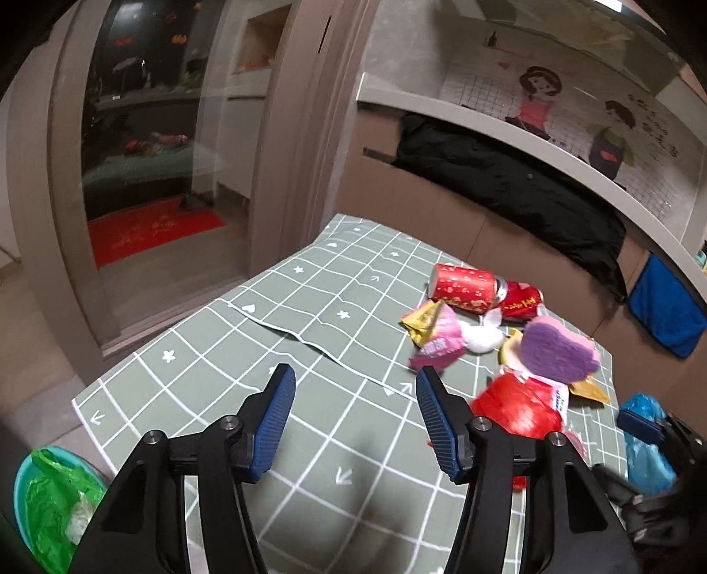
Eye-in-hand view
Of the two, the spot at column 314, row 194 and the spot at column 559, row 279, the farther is the spot at column 314, row 194.
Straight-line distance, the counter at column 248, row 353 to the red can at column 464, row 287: 26.6 centimeters.
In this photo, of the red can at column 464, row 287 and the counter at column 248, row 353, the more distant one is the red can.
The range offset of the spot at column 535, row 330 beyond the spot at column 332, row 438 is 7.5 centimeters.
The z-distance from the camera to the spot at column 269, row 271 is 33.5 centimeters.
